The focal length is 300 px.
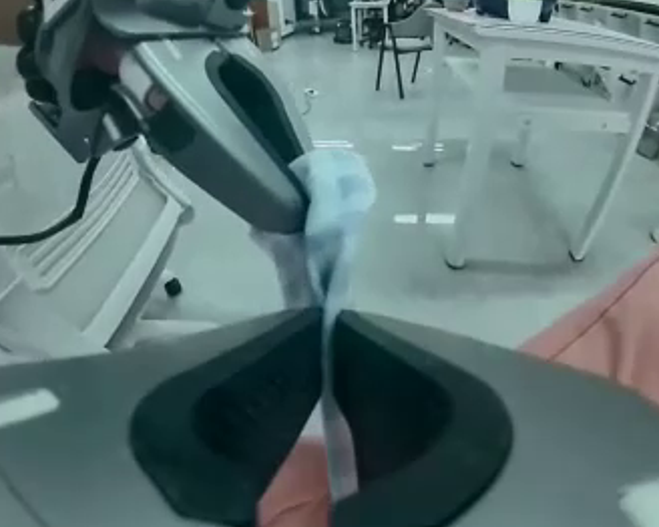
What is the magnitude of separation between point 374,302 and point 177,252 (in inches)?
31.07

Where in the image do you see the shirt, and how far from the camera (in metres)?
(334,198), 0.116 metres

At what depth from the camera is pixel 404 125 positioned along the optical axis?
71.78 inches

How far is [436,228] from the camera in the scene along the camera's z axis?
1189 mm

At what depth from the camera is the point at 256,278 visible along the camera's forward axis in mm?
1089

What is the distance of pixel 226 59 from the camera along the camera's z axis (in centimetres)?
11.4

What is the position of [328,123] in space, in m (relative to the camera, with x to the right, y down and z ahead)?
(-0.010, -0.959, 1.926)

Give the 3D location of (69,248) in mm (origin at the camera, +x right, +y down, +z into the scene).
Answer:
(-423, 7, 417)

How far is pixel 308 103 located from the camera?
220.9 centimetres

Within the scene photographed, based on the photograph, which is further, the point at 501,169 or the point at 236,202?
the point at 501,169

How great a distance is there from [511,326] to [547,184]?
34.97 inches

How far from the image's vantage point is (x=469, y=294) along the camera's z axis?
0.975 metres

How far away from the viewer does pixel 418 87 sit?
2.313m

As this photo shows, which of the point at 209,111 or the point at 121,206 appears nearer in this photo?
the point at 209,111

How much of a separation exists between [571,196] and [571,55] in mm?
995

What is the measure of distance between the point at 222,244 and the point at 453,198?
1.028 m

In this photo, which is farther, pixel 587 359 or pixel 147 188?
pixel 147 188

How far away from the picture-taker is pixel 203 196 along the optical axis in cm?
143.1
